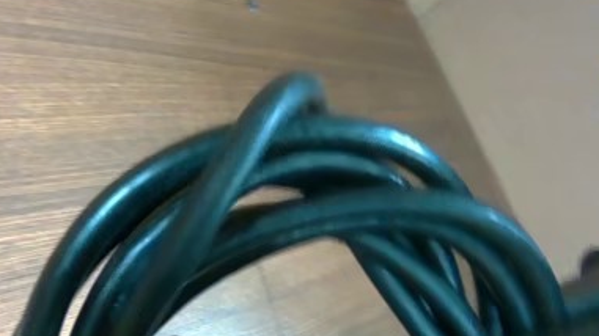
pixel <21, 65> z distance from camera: 13.2 inches
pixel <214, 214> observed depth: 3.2 inches
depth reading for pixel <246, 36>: 20.3 inches
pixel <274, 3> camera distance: 22.5 inches
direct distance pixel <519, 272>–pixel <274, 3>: 20.3 inches
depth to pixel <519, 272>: 4.0 inches
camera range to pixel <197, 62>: 17.9 inches
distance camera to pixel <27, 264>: 11.2 inches
